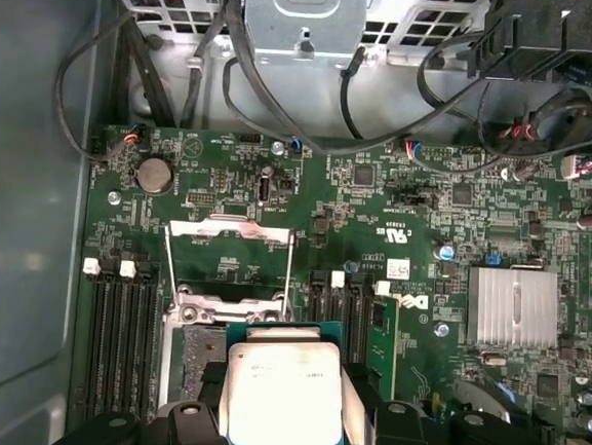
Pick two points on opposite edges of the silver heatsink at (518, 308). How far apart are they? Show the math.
Physical size ≈ 4.6 cm
Endpoints: (469, 307), (557, 310)
Size in the image = √((557 - 469)² + (310 - 307)²) = 88 px
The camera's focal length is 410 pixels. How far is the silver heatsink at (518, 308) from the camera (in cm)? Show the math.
Depth = focal length · physical size / size in the image = 410 · 4.6 / 88 = 21.4 cm
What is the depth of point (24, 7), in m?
0.175
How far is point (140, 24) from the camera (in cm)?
24.7
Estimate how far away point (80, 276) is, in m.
0.238
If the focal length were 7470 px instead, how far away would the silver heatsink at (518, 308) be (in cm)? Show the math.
Depth = focal length · physical size / size in the image = 7470 · 4.6 / 88 = 390.5 cm
